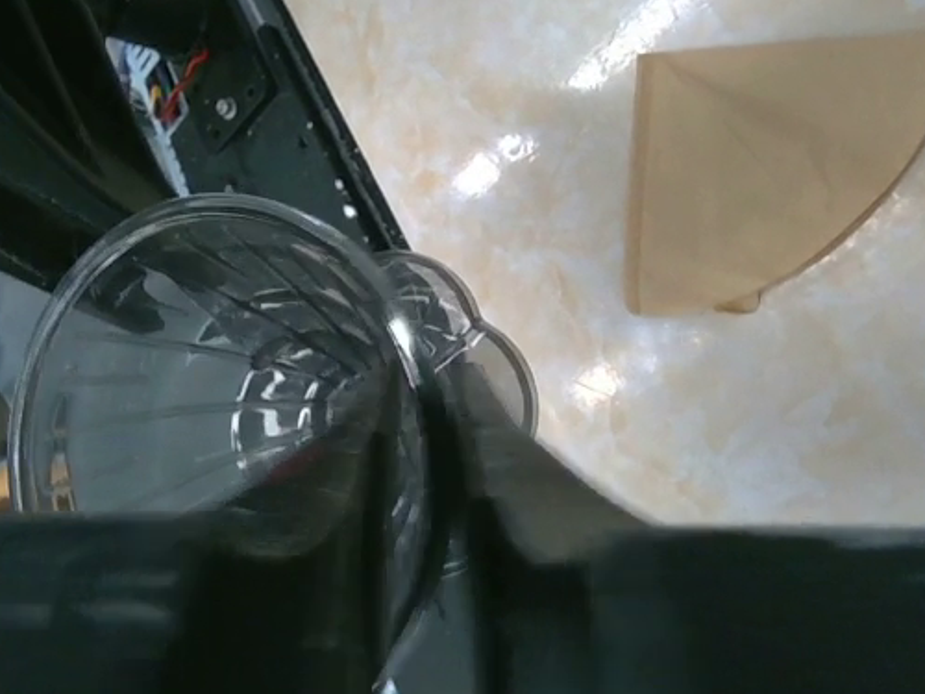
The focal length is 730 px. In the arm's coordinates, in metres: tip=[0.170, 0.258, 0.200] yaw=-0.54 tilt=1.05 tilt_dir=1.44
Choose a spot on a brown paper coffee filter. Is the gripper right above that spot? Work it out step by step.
Brown paper coffee filter: at (768, 148)
Spot straight below the gripper: (689, 344)
Gap right in the image ≈ 0.034 m
Gap up in the image ≈ 0.078 m
Image right, in the arm's axes = (cos(yaw), sin(yaw)) = (cos(-0.54), sin(-0.54)) = (0.858, -0.514)
Image up, in the arm's axes = (-sin(yaw), cos(yaw)) = (0.514, 0.858)
Move = gap right · image right + gap up · image up = 0.034 · (0.858, -0.514) + 0.078 · (0.514, 0.858) = (0.069, 0.049) m
New position = tip + move = (0.170, 0.258) + (0.069, 0.049) = (0.239, 0.307) m
Distance to move = √(0.069² + 0.049²) = 0.085 m
Lined up (within 0.02 m)? 0.085 ≥ 0.02, so no
